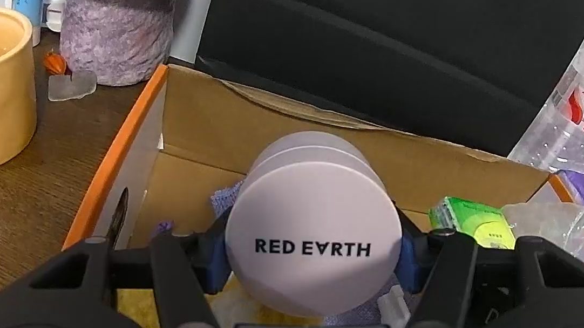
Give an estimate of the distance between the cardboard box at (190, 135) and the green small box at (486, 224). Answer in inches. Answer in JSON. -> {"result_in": 8}
